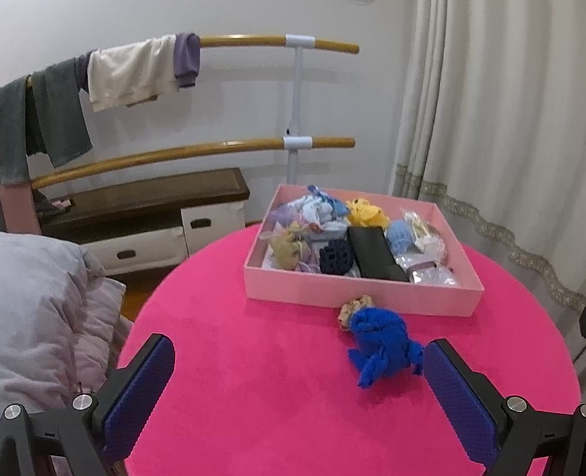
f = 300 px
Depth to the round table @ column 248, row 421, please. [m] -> 0.240 m.
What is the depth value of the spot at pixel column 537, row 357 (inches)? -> 11.0 in.
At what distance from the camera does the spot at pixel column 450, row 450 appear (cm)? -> 19.8 cm.
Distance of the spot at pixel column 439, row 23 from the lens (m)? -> 1.133 m.
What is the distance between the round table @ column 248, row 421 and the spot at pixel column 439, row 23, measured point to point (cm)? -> 175.5 cm.
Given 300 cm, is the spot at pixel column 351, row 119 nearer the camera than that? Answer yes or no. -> Yes.
